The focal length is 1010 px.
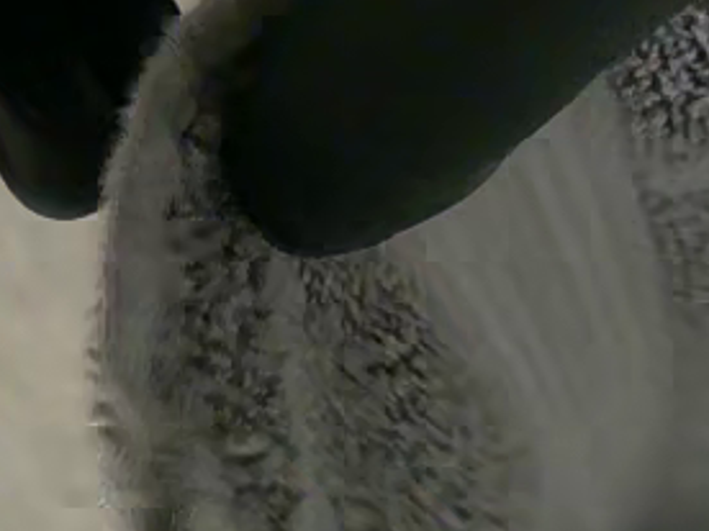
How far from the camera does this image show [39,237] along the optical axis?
2.191 feet

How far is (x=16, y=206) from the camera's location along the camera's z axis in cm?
66.0

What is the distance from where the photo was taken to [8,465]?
0.669 m

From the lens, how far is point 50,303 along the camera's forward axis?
0.673 meters
